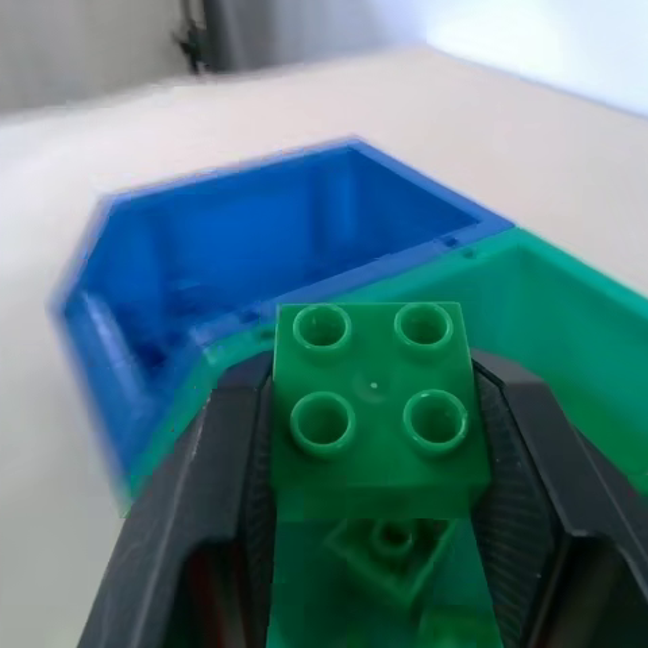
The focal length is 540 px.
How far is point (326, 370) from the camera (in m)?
0.08
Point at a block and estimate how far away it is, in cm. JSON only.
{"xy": [390, 556], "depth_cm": 16.3}
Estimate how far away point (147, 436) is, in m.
0.18
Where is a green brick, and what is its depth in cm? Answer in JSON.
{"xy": [378, 438], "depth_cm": 7.7}
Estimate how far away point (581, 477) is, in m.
0.06
